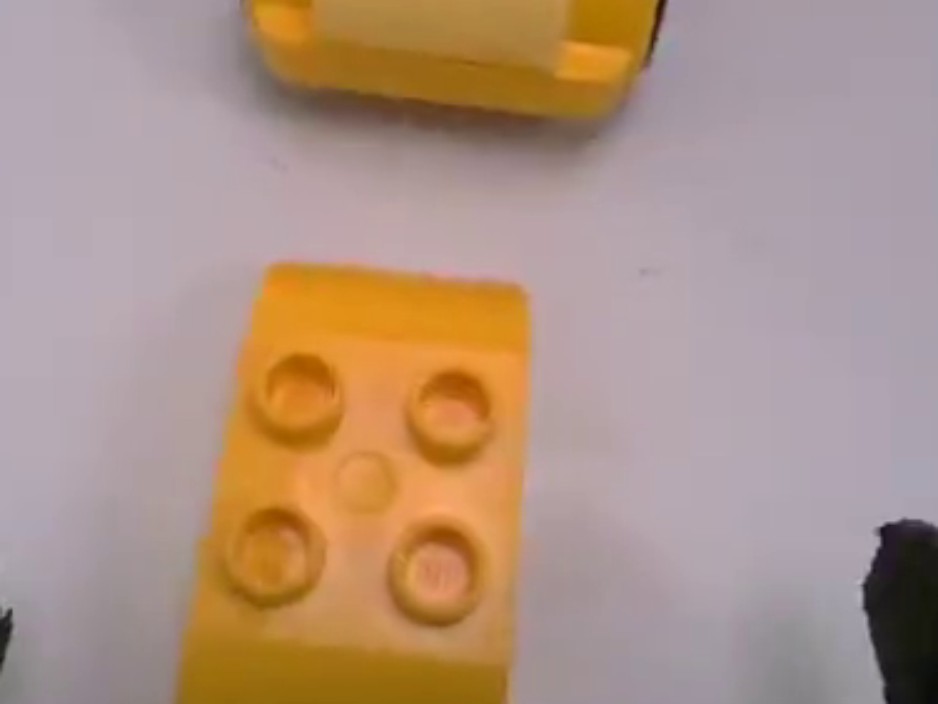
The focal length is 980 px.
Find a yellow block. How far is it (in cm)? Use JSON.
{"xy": [348, 640], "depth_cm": 9.0}
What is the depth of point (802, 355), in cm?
13.0
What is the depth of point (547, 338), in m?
0.13
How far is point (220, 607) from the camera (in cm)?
9.2
